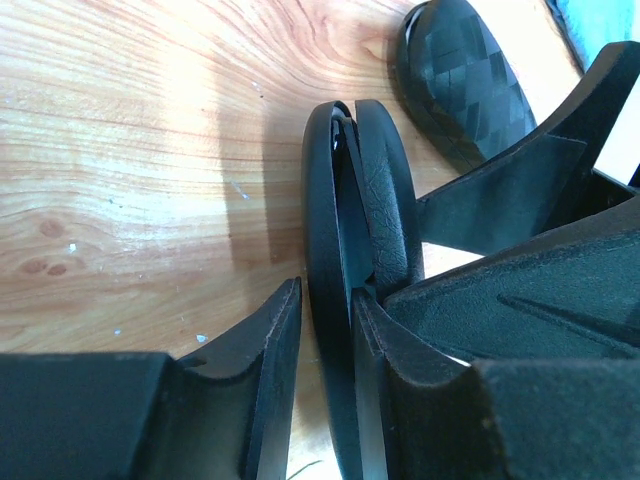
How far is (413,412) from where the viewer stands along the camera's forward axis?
50 mm

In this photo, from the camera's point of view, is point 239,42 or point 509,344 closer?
point 509,344

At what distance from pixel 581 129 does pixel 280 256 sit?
0.14 m

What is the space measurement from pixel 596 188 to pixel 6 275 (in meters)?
0.21

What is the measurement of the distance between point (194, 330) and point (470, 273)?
9.3 cm

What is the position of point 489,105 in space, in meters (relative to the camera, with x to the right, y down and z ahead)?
(0.088, -0.075, 0.210)

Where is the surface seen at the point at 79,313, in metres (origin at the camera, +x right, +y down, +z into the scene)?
(-0.071, 0.020, 0.111)

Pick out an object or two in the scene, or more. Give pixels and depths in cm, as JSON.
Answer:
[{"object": "case", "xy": [385, 200], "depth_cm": 12.6}]

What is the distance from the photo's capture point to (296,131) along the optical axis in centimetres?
16.4

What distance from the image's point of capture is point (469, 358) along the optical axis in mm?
117

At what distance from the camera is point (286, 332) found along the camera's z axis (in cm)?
10.4

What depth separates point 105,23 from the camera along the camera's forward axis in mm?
112

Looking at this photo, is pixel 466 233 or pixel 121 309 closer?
pixel 121 309

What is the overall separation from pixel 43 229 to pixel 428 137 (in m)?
0.19

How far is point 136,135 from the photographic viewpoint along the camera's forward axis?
12.0 centimetres

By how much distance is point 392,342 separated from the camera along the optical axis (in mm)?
89

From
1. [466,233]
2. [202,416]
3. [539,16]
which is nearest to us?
[202,416]

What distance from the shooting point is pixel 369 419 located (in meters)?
0.09
